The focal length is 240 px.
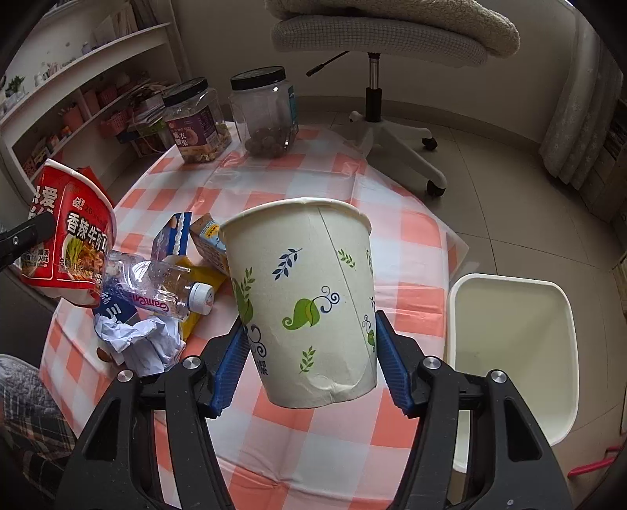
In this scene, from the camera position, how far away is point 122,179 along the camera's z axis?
1.032 metres

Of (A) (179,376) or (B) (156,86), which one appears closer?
(A) (179,376)

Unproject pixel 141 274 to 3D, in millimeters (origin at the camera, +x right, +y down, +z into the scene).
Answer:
(-183, 19, 210)

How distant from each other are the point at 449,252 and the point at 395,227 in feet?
0.346

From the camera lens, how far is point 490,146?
0.874m

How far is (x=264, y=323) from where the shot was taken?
0.285 feet

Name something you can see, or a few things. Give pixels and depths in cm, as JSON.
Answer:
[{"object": "blue biscuit box", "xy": [173, 235], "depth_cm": 24.3}, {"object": "cream waste bin", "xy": [510, 283], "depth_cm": 22.9}, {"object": "milk carton", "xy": [208, 239], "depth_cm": 23.6}, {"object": "crushed plastic bottle", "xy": [157, 290], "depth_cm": 20.4}]

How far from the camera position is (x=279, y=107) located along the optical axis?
0.336 m

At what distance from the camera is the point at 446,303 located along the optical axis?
231mm

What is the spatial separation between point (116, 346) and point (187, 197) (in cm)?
30.3

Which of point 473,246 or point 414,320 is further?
point 473,246

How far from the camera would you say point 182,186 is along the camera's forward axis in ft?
1.295

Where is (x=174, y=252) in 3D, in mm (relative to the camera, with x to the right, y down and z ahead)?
(-152, -4, 234)

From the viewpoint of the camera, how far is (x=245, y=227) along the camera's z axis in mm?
92

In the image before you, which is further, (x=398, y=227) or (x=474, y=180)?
(x=474, y=180)

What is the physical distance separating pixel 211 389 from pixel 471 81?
4.503 ft

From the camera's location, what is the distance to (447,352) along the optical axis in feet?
0.654

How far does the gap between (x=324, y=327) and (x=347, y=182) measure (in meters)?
0.294
